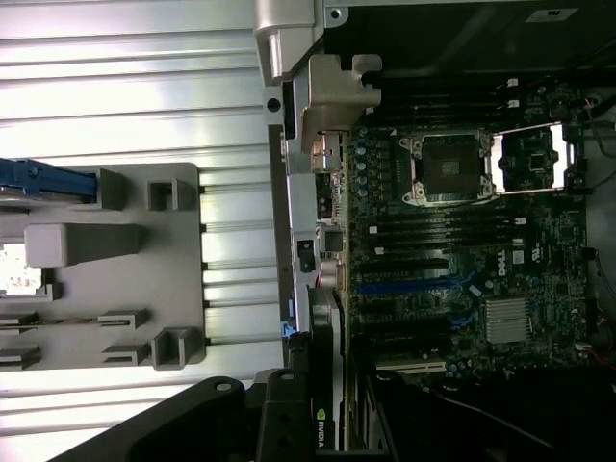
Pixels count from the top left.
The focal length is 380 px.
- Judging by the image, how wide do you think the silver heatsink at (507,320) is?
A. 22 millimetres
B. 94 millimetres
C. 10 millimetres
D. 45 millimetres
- D
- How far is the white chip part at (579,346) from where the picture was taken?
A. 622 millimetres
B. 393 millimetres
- B
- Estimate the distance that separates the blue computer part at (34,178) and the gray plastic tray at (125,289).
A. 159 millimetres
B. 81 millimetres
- A
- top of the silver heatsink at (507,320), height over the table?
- 17 millimetres
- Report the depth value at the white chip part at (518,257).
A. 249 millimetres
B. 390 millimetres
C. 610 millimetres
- B
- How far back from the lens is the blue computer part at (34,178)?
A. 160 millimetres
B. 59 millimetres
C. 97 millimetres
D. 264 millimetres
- D
